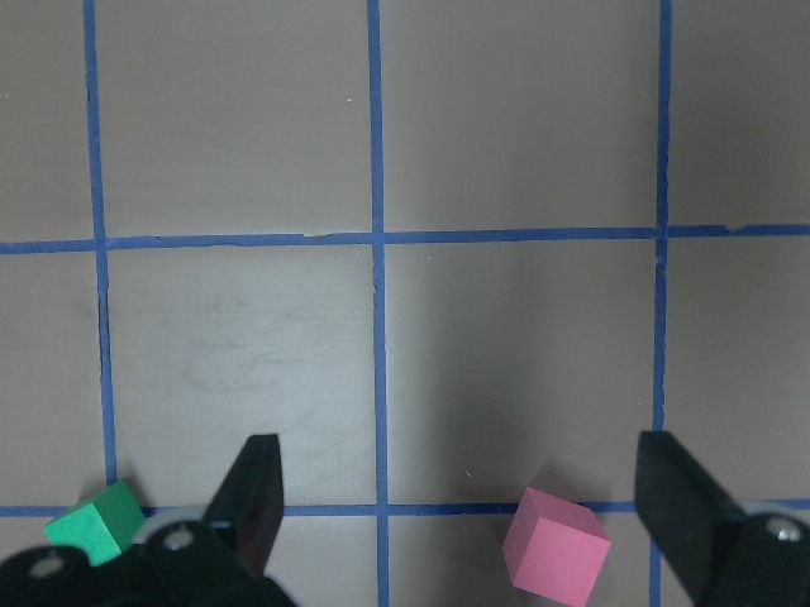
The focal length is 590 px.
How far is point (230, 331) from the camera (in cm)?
51.2
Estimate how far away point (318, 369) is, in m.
0.513
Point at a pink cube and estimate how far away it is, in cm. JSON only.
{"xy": [554, 546], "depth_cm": 45.9}
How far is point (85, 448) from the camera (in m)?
0.522
